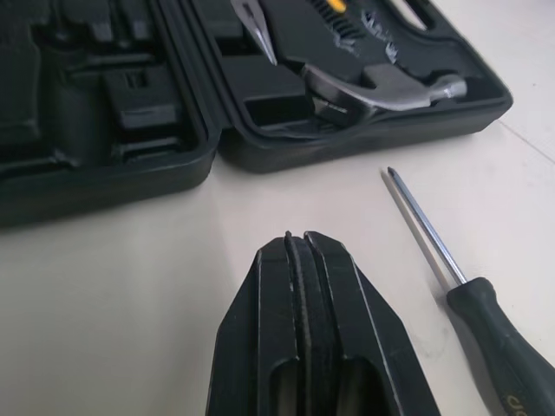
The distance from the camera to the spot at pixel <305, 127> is 17.7 cm.
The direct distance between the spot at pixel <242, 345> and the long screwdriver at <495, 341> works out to 13.3 cm.
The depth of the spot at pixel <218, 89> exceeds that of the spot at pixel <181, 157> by 2.4 cm.
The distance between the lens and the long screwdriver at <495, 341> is 14.3 cm.
